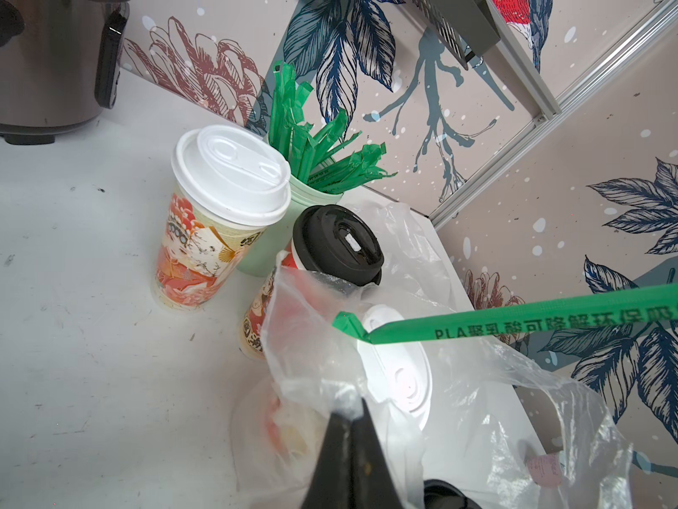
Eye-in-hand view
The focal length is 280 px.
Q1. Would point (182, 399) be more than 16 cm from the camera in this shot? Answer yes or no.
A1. yes

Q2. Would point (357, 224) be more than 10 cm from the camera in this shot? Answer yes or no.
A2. yes

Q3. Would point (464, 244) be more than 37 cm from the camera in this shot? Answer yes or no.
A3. yes

